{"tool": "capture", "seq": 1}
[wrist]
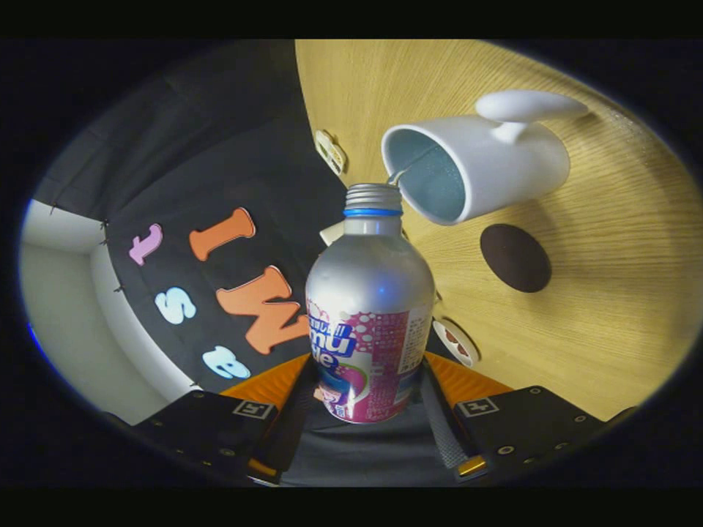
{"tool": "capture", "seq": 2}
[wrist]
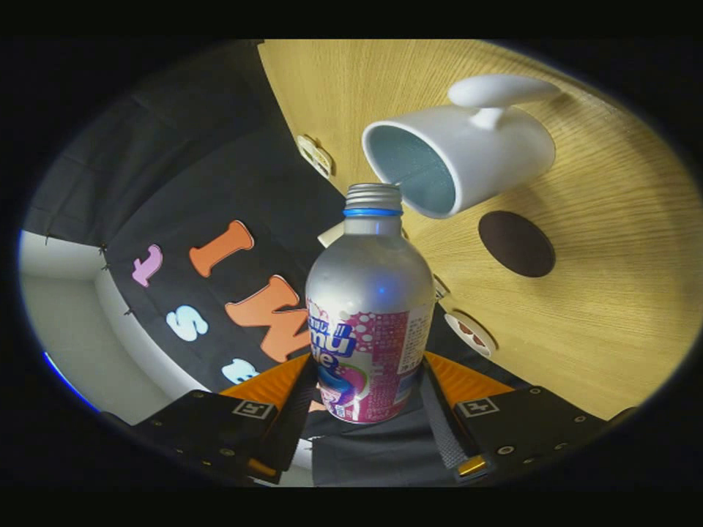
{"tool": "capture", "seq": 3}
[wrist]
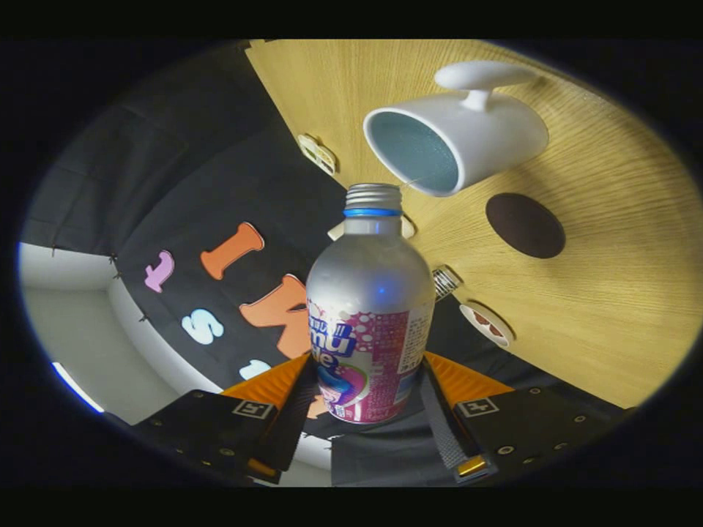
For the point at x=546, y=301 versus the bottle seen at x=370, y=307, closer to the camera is the bottle seen at x=370, y=307.
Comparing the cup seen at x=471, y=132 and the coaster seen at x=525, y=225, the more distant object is the coaster.
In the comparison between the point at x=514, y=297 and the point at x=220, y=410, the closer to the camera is the point at x=220, y=410.
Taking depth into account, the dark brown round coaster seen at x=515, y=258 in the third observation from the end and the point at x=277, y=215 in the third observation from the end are 660 millimeters apart.
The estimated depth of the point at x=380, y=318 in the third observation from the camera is 93 millimeters.
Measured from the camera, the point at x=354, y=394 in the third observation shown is 106 millimeters away.
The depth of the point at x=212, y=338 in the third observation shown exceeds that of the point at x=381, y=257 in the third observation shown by 666 millimeters.
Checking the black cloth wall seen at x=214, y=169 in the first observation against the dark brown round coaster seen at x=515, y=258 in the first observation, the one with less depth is the dark brown round coaster.
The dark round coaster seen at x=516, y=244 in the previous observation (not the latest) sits 178 millimeters from the camera.
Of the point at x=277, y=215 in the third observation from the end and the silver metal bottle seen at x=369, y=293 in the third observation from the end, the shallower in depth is the silver metal bottle seen at x=369, y=293 in the third observation from the end.
